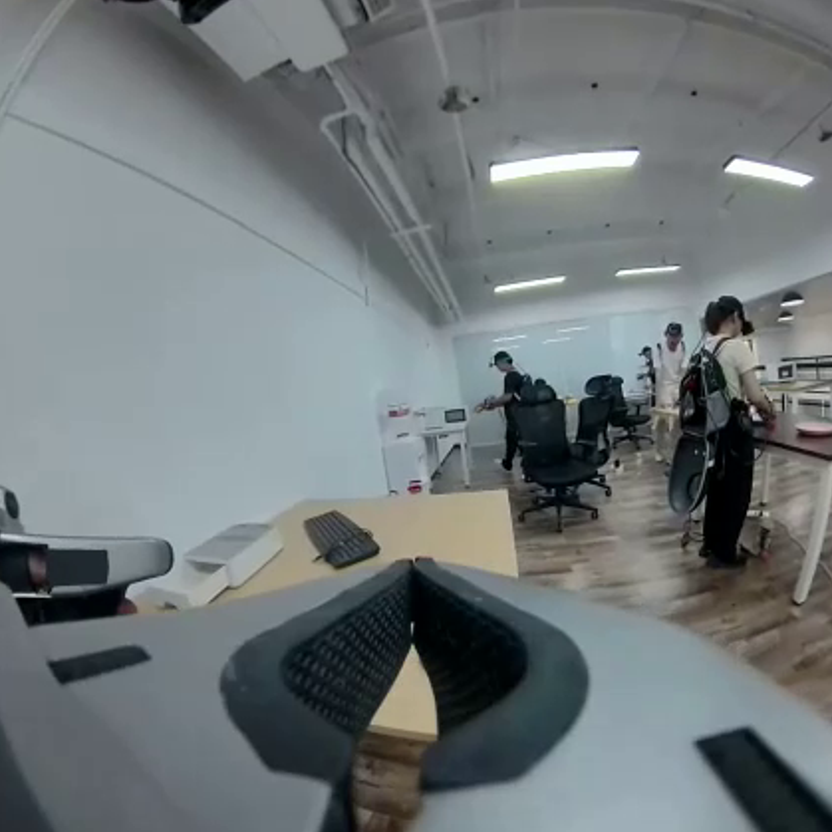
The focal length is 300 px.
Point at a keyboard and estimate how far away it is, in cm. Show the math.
Location: (342, 541)
Edge pixels: (315, 547), (364, 529)
Size in the image = sqrt((364 - 315)**2 + (547 - 529)**2) = 52 px
Physical size ~ 16.0 cm
Depth = focal length * physical size / size in the image = 300 * 16.0 / 52 = 92.3 cm
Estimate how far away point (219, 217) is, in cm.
100.8
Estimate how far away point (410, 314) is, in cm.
387.2
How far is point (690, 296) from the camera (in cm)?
401.6
